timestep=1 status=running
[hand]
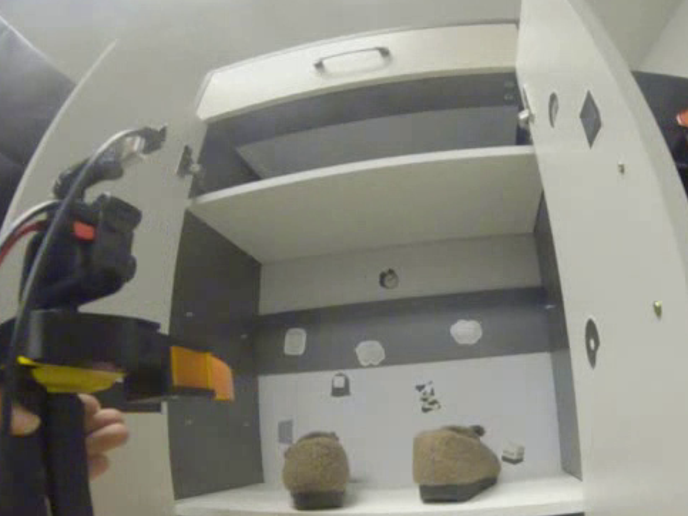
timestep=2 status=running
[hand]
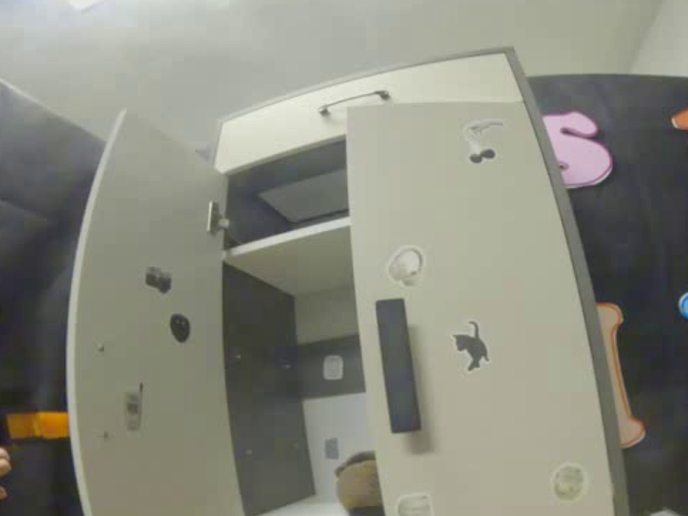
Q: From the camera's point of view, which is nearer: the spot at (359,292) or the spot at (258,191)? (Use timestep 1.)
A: spot at (258,191)
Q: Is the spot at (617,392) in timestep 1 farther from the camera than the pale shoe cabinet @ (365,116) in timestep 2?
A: Nope.
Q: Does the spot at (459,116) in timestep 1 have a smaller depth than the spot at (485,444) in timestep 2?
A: Nope.
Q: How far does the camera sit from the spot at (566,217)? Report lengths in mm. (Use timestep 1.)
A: 377
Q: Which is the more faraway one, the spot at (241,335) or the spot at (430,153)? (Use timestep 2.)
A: spot at (241,335)
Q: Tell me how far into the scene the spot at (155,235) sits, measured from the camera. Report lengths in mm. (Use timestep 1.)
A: 549
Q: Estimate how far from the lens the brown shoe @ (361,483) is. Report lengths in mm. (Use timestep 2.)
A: 495
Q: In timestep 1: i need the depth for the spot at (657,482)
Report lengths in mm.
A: 165
